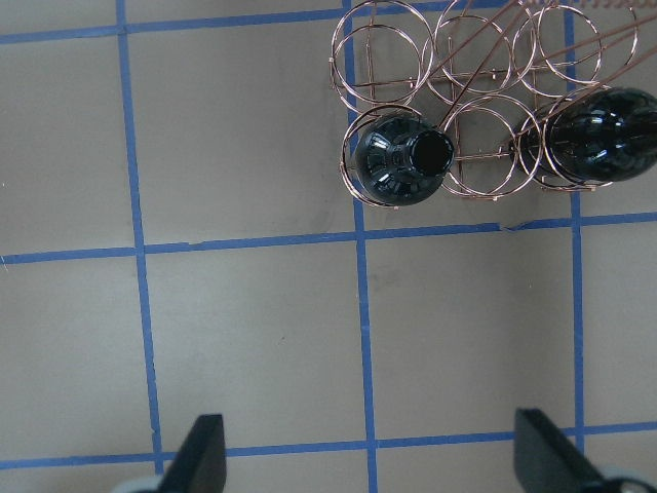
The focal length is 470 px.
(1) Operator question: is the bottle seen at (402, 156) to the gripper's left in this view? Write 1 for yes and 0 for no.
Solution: 0
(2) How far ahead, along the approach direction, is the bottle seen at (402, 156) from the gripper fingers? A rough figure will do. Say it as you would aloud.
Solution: One hundred forty-two millimetres
